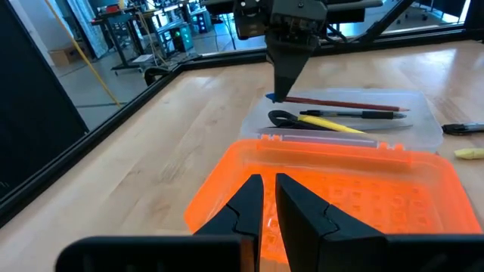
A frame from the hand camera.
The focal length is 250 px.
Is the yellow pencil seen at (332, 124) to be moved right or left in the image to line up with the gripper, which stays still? left
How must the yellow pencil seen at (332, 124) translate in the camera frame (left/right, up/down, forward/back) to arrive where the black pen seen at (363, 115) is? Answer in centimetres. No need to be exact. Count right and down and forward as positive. 6, -1, 3
